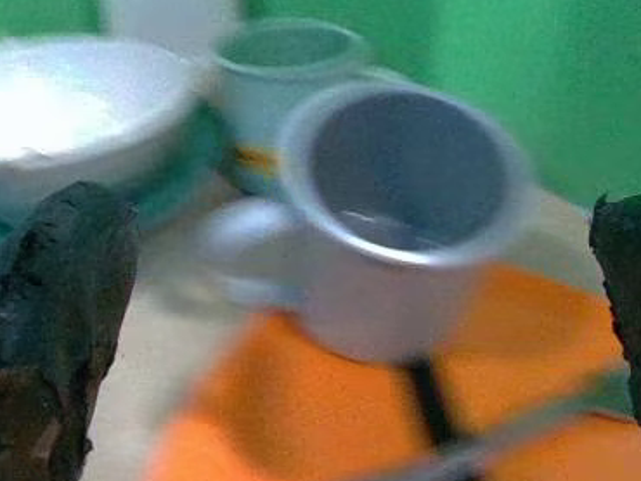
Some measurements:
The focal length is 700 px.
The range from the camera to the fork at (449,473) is 0.239 m.
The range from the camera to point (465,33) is 0.381 m.
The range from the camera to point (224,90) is 0.347 m.
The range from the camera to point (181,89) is 0.365 m.
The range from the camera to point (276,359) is 0.279 m.
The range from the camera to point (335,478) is 0.239 m.
